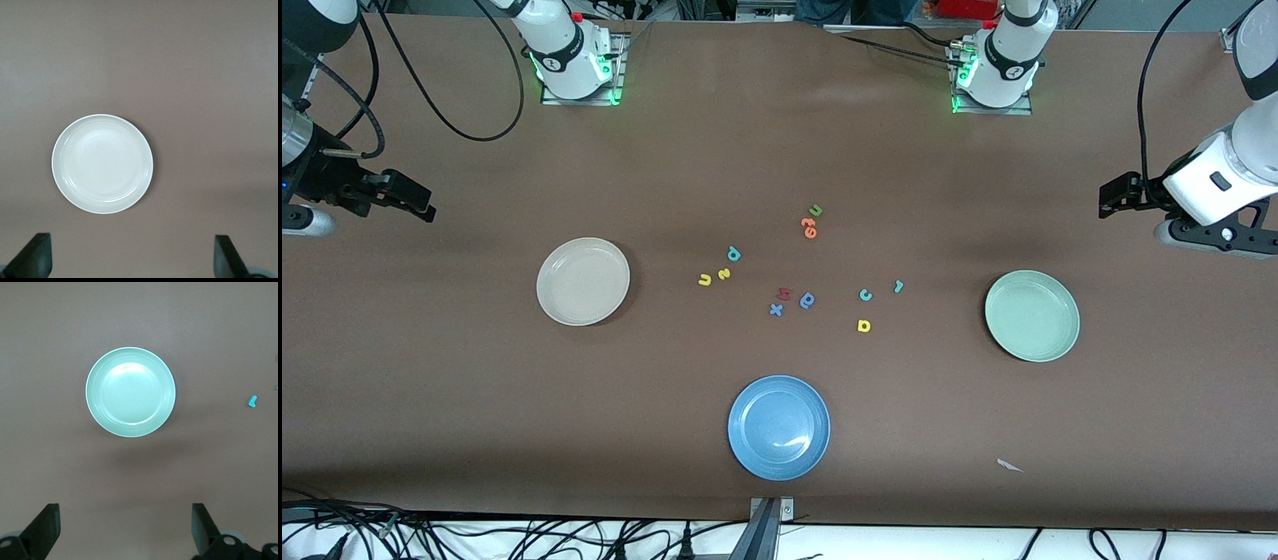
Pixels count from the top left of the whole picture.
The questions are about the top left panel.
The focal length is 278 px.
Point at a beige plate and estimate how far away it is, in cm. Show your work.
Position in the image: (102, 164)
Edge pixels: (51, 164), (153, 164)
Apparent size = 153 - 51 = 102 px
Real size ≈ 19.9 cm
Depth = focal length · real size / apparent size = 278 · 19.9 / 102 = 54.2 cm
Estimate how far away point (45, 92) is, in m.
0.55
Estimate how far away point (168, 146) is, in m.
0.56
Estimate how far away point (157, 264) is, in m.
0.59
